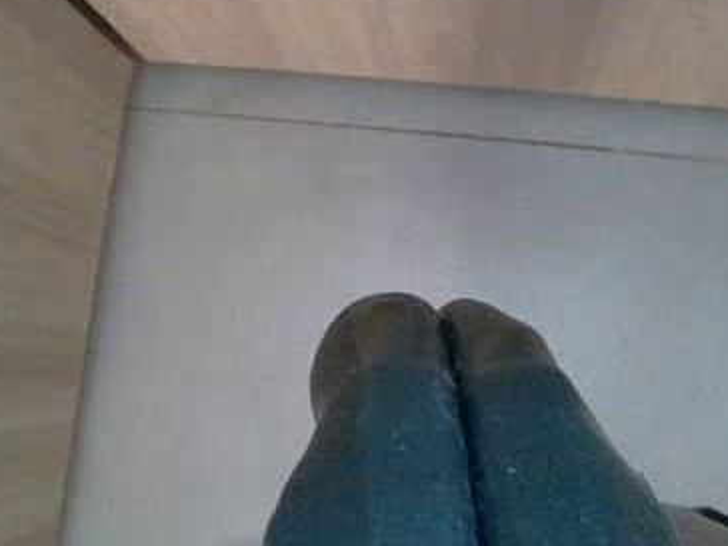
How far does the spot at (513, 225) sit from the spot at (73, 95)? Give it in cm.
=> 36.5 centimeters.
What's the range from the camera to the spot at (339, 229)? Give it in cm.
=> 68.6 centimeters.
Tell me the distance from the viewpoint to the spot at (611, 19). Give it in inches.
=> 19.9 inches.
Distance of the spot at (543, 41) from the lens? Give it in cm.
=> 54.7 centimeters.
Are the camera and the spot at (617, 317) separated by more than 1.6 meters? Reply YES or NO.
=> NO.
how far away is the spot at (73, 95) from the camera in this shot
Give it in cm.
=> 60.4 centimeters.
